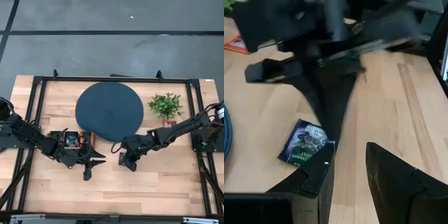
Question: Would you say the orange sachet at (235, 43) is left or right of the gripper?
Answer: left

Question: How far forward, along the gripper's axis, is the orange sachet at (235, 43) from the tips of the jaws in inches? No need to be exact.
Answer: 14

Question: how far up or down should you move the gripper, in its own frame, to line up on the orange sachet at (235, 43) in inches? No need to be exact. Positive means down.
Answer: -2

